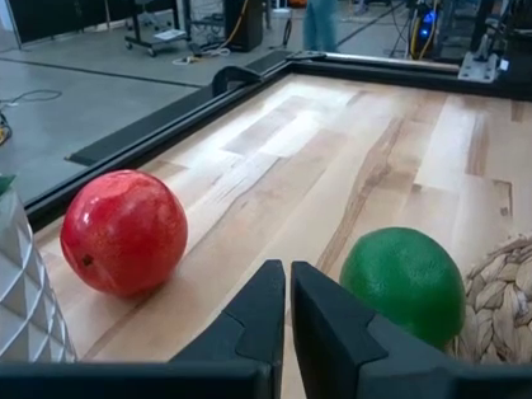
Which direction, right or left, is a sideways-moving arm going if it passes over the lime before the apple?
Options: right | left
left

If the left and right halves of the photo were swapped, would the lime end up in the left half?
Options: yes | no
yes

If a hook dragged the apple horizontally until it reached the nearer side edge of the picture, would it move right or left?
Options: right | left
left

